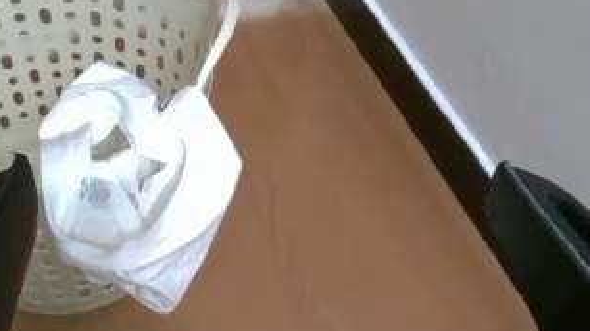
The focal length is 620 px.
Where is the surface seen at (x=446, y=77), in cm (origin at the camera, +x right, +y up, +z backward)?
(23.5, 13.5, -102.3)

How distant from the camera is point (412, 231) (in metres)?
0.973

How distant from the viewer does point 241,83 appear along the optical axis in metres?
1.142

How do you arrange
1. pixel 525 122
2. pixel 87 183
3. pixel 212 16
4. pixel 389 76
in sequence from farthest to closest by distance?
1. pixel 389 76
2. pixel 525 122
3. pixel 212 16
4. pixel 87 183

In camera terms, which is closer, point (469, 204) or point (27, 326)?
point (27, 326)

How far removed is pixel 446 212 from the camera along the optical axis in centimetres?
100.9

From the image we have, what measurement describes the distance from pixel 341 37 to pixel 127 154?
0.795 meters

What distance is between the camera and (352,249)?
36.79 inches

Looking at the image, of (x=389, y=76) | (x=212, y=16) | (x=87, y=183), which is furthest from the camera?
(x=389, y=76)

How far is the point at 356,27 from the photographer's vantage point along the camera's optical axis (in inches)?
48.46

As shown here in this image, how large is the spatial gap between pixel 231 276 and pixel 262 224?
0.343ft

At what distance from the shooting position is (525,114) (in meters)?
0.889

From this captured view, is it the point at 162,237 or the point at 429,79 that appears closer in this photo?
the point at 162,237

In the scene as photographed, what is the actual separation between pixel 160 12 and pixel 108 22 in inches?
3.23

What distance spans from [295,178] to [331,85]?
0.241 meters

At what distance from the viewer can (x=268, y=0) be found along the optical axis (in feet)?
4.254

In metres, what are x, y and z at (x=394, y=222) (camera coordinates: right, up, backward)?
(0.152, -0.090, -0.979)

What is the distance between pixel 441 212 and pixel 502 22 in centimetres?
29.7

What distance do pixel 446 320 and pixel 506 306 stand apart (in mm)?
95

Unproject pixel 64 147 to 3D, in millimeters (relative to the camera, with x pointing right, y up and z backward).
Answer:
(-208, 17, -538)

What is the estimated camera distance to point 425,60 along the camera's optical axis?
1.066m

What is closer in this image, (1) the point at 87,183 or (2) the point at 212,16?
(1) the point at 87,183

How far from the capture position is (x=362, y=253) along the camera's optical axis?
0.932 metres
